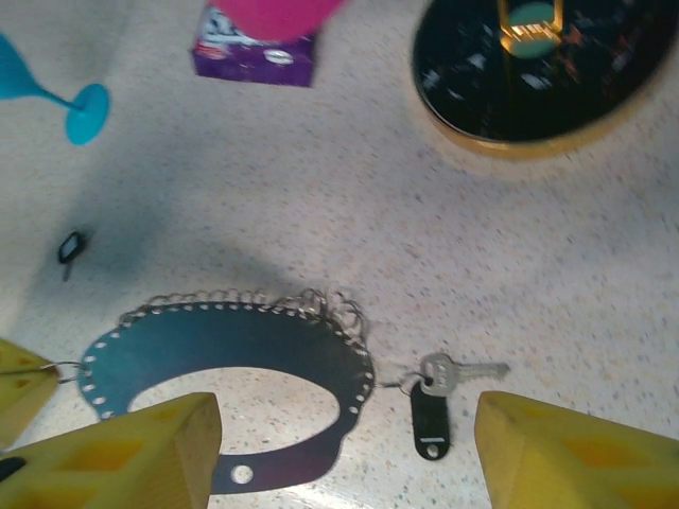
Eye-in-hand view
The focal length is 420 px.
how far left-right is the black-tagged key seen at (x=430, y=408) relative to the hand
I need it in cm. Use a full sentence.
In the left-right direction, the black-tagged key seen at (x=430, y=408) is displaced from the claw by 5.4 centimetres right.
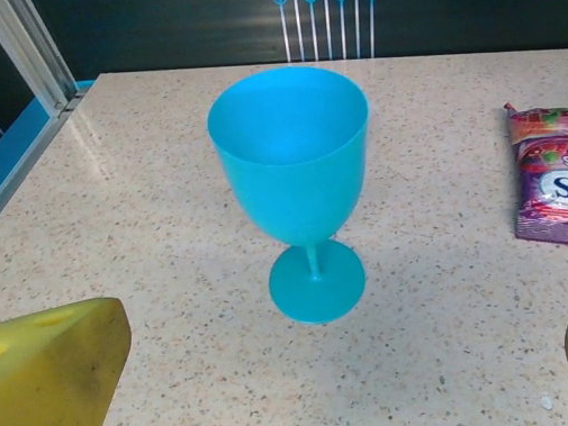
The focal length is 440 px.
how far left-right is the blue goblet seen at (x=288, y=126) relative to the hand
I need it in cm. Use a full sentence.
In the left-right direction, the blue goblet seen at (x=288, y=126) is displaced from the claw by 3.6 centimetres left.
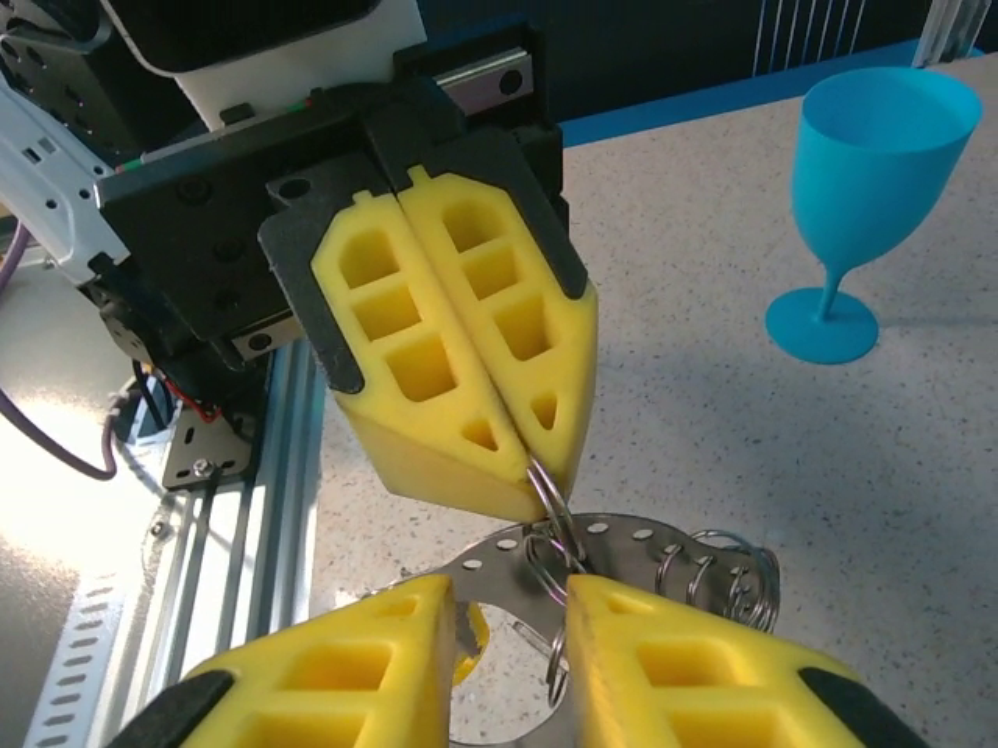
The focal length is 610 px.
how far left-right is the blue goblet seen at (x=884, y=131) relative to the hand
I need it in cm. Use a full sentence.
In the left-right direction, the blue goblet seen at (x=884, y=131) is displaced from the claw by 21.9 centimetres right.
